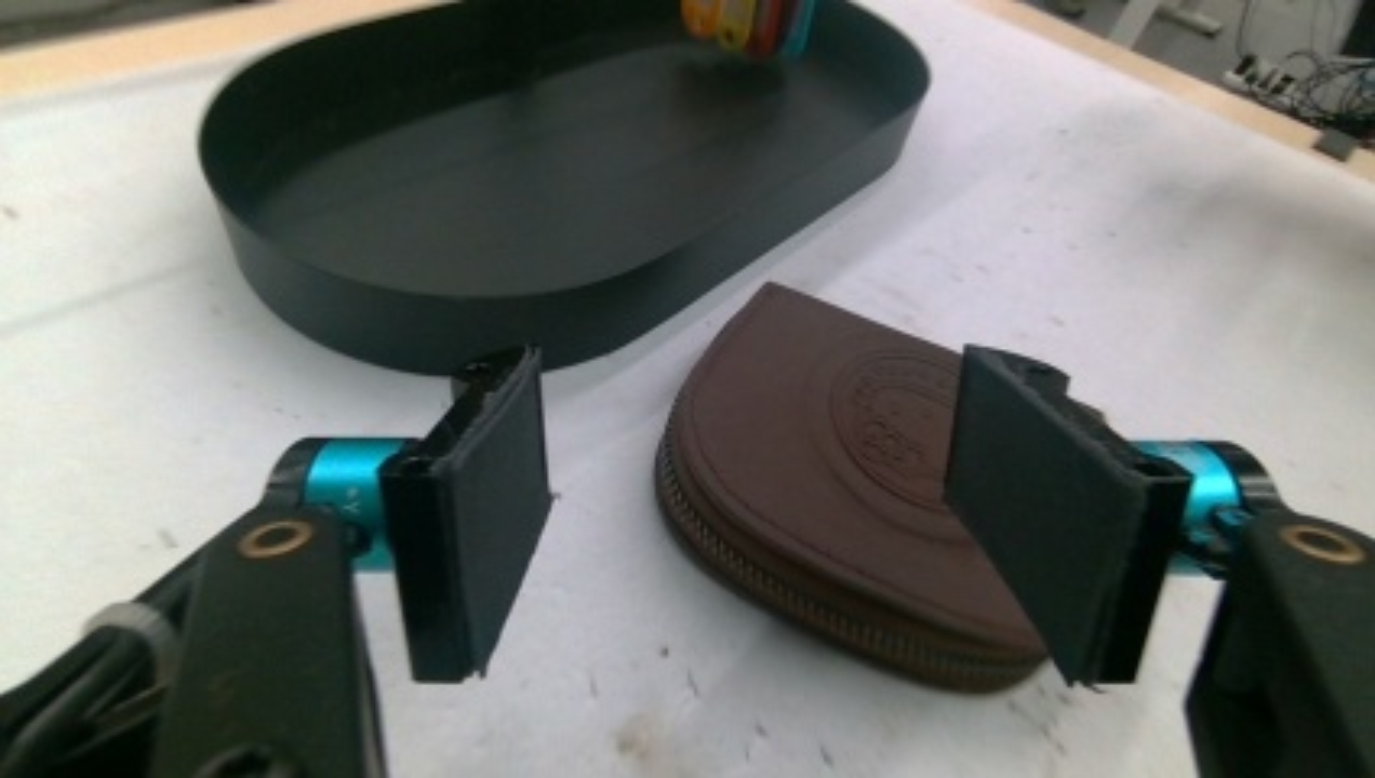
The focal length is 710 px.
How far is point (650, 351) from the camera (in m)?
0.21
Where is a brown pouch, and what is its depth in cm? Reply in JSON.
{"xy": [799, 461], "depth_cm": 15.6}
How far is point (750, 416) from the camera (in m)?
0.16
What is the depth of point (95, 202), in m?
0.21
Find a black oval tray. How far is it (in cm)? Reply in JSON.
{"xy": [504, 170], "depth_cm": 25.5}
